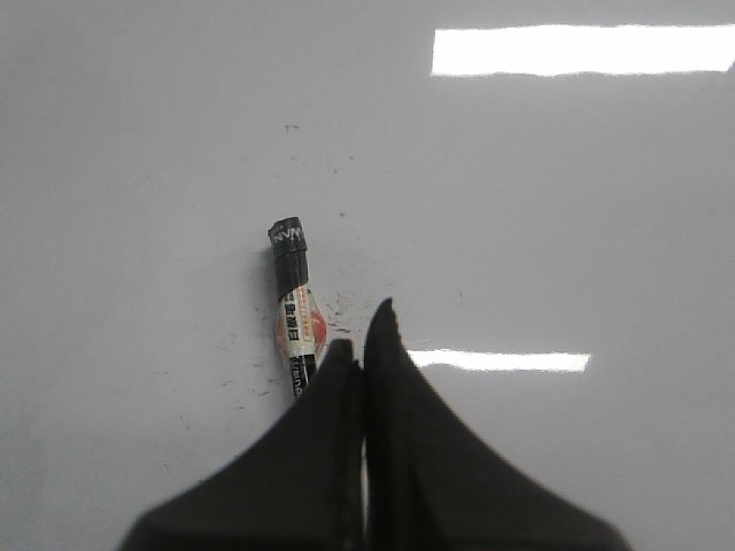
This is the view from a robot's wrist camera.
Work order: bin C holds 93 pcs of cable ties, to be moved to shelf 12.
> Need to know if the spot at pixel (22, 488) is further from the camera than the spot at pixel (238, 56). Return JSON.
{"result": false}
> what depth is the black marker near (295, 300) at
Answer in inches. Return JSON.
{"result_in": 12.6}
> What's the camera's distance to the point near (550, 207)? Answer in inches. Return JSON.
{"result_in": 14.2}
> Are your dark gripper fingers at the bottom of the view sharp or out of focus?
Out of focus
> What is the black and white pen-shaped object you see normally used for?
It is normally used for writing or drawing.
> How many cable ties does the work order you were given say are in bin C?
93 pcs
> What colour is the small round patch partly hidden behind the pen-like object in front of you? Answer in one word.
Red
